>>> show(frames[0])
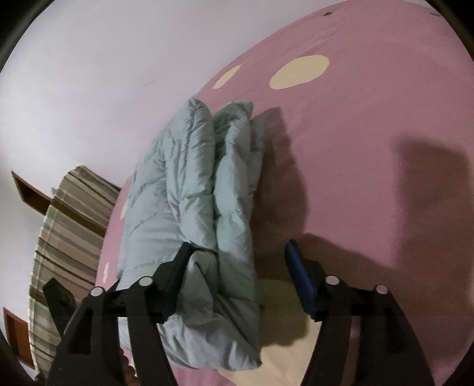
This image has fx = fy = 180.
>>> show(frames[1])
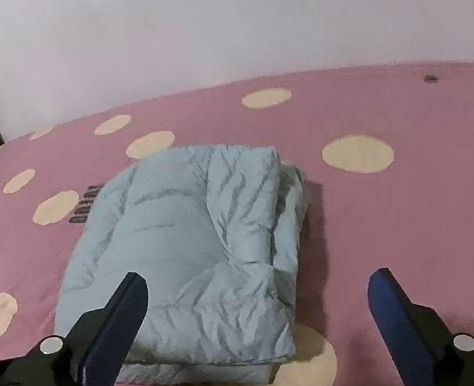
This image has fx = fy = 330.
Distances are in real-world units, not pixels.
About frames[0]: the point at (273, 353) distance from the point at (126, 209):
74.1 cm.
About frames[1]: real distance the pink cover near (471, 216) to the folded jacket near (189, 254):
31.9 cm.
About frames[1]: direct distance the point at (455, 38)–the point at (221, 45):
63.7 cm.
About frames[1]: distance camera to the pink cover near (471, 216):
32.1 cm.
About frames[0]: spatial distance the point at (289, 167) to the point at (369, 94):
11.9 cm.
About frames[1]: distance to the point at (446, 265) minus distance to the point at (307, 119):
-31.0 cm.
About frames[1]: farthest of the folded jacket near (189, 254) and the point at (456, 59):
The point at (456, 59).
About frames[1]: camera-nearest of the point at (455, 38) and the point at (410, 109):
The point at (410, 109).
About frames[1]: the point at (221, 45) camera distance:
81.0 cm.
